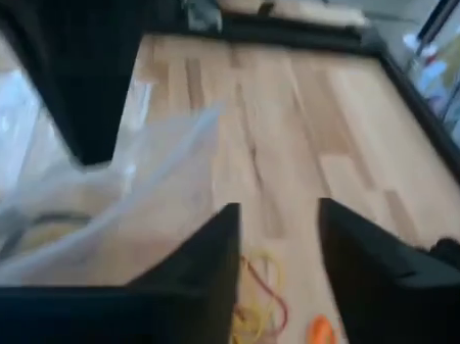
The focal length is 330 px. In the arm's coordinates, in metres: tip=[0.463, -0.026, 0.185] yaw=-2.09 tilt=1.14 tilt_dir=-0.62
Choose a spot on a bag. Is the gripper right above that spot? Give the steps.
Bag: pixel (77, 201)
Going straight down, the gripper lands: below the picture
Offset right in the picture ≈ -0.128 m
Offset up in the picture ≈ 0.115 m
Picture right, in the arm's axes = (cos(yaw), sin(yaw)) = (cos(-2.09), sin(-2.09)) = (-0.496, -0.868)
Picture up, in the arm's axes = (-sin(yaw), cos(yaw)) = (0.868, -0.496)
Move = offset right × picture right + offset up × picture up = -0.128 × (-0.496, -0.868) + 0.115 × (0.868, -0.496) = (0.163, 0.054) m
Goal = tip + move = (0.463, -0.026) + (0.163, 0.054) = (0.626, 0.028) m
Length of the move = √(0.163² + 0.054²) = 0.172 m
Lined up (within 0.02 m)? 0.172 ≥ 0.02, so no
